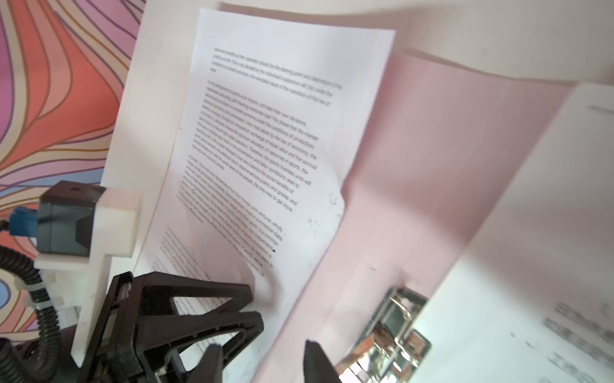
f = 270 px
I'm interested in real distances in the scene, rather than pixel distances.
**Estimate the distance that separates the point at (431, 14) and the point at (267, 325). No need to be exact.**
About 21 cm

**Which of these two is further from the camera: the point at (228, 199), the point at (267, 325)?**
The point at (228, 199)

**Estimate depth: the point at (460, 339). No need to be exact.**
About 14 cm

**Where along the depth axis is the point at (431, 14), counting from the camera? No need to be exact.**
About 17 cm

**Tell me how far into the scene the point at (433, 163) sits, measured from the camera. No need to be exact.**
About 16 cm

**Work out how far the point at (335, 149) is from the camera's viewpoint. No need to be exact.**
About 19 cm

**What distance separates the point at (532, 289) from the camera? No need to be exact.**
About 13 cm

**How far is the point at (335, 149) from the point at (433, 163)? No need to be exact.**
About 6 cm

